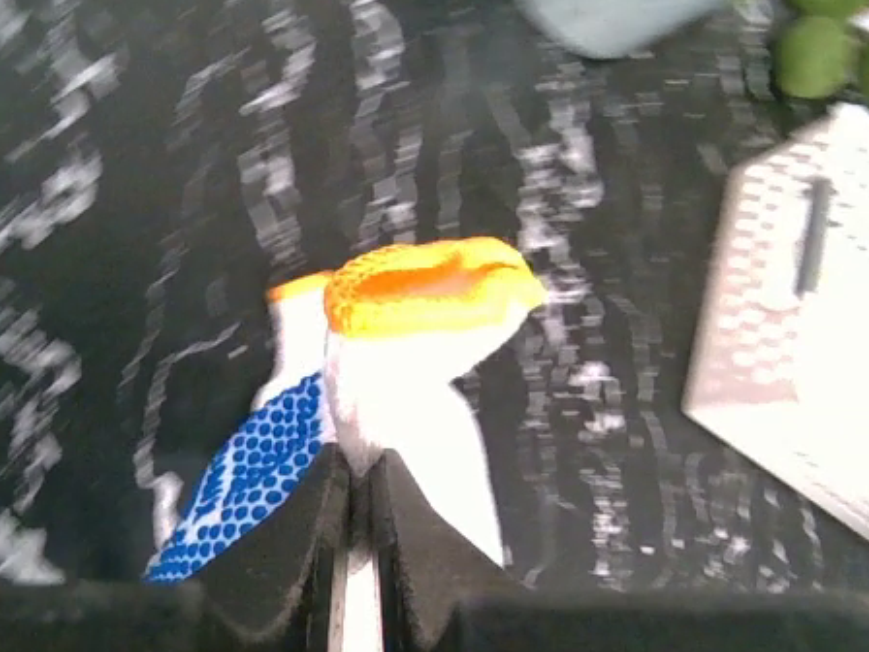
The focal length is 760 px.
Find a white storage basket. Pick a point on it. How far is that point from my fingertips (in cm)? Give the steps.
Where the fingertips would meet: pixel (359, 463), depth: about 14.9 cm
White storage basket: pixel (854, 385), depth: about 52.6 cm
Ahead = object depth - fingertip depth = 52.6 - 14.9 = 37.7 cm
Right of the fingertips: about 34.4 cm
Down from the fingertips: about -0.6 cm
Distance = sqrt(ahead^2 + right^2 + down^2) = sqrt(37.7^2 + 34.4^2 + (-0.6)^2) = 51.0 cm
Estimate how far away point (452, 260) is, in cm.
12.6
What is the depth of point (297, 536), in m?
0.10
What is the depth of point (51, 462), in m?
0.28
